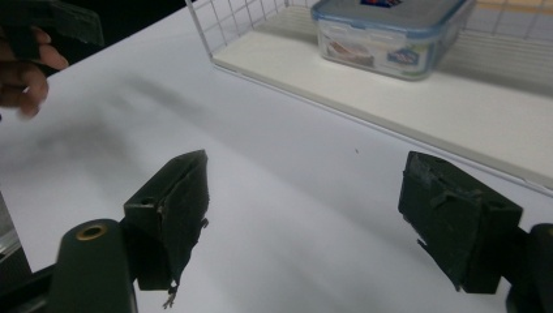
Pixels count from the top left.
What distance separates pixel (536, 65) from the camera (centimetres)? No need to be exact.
around 23 centimetres
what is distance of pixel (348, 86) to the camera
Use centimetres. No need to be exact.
around 27 centimetres
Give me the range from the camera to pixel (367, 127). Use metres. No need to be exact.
around 0.24 metres
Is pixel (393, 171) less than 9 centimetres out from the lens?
no
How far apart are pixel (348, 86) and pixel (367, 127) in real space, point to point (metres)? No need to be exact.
around 0.05 metres
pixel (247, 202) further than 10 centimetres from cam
yes
